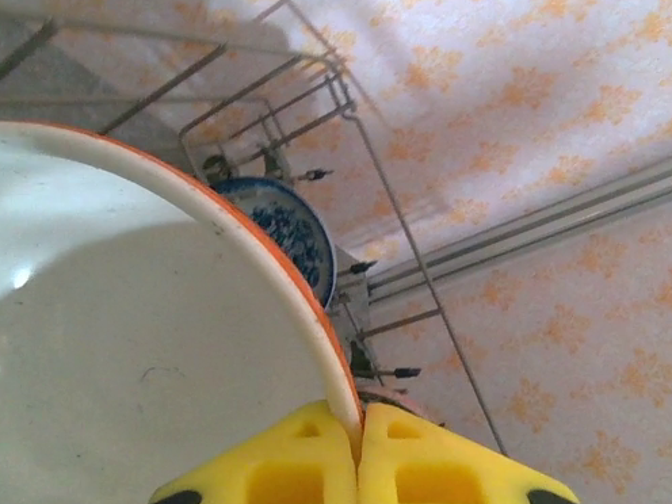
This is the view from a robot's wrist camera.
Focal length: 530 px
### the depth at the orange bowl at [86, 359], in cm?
~13.1 centimeters

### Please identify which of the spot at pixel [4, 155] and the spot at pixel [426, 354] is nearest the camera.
The spot at pixel [4, 155]

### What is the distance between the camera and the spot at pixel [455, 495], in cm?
~7.2 centimeters

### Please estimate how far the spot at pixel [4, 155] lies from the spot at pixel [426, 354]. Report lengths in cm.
~63.5 centimeters

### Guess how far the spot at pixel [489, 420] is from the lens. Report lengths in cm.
~58.4 centimeters

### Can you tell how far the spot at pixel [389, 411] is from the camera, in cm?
~8.7 centimeters

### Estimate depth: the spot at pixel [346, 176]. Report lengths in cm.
~56.9 centimeters

